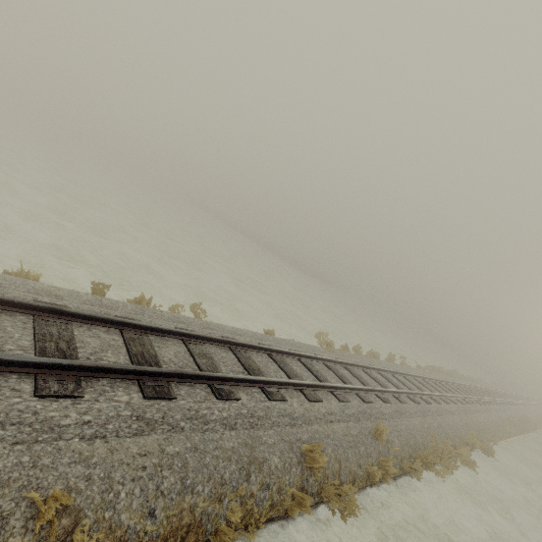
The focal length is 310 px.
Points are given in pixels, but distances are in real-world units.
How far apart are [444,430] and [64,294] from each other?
43.8 feet

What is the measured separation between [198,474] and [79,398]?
1.94 m

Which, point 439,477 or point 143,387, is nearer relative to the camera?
point 143,387

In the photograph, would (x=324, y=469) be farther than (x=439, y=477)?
No

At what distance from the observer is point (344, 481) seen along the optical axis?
249 inches

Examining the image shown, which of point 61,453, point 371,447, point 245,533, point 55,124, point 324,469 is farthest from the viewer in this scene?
point 55,124

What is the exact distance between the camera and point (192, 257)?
70.4 ft

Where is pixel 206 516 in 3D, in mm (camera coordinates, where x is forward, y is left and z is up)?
(4076, 861, -3312)

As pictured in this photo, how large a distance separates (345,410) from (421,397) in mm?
7272

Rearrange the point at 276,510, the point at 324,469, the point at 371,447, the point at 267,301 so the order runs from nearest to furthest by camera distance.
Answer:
the point at 276,510, the point at 324,469, the point at 371,447, the point at 267,301

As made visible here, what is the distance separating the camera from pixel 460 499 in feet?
30.2

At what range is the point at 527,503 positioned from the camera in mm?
11453

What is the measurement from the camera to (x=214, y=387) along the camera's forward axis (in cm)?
602

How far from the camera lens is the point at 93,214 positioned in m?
18.9

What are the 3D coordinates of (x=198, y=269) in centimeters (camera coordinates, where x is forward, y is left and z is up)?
(1930, 439, 3)

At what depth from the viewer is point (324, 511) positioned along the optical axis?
18.8ft

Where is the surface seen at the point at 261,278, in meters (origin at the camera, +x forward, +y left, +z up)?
(27.32, 0.79, -0.73)

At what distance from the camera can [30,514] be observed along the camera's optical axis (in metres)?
2.94

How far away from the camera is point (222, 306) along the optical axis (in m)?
14.9

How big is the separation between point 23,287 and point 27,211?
9.76 m

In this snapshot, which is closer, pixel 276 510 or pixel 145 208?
pixel 276 510

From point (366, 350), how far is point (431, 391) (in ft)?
20.8
